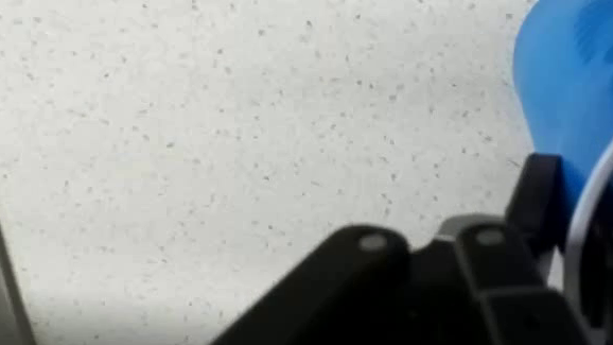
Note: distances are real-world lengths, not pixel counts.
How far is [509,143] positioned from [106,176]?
19.2 cm

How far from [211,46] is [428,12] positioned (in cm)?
9.4

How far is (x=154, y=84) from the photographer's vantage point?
34.8 cm

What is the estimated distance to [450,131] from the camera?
1.032 ft

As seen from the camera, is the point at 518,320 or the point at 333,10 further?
the point at 333,10

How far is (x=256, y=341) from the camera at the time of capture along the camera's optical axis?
4.11 inches

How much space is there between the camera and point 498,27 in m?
0.285

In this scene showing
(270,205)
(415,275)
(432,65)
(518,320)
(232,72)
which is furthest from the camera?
(270,205)

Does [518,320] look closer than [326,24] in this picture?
Yes

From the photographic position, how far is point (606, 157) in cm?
13.4

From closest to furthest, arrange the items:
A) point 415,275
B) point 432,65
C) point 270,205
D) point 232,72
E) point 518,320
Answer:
point 518,320, point 415,275, point 432,65, point 232,72, point 270,205

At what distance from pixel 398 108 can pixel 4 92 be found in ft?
0.608

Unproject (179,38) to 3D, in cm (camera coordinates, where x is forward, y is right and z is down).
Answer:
(33.2, -5.2, -5.6)

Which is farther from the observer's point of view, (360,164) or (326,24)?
(360,164)

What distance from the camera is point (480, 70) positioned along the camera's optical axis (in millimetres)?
297

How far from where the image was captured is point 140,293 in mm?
417

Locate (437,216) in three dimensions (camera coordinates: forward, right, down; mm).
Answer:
(337, 58, 19)

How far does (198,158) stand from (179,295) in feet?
0.278

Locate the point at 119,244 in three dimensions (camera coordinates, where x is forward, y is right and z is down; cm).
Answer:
(40.4, -9.1, 3.5)

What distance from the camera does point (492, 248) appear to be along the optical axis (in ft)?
0.401

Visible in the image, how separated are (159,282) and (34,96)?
0.110m

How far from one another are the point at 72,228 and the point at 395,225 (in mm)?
166

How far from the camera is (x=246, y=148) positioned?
1.148 feet
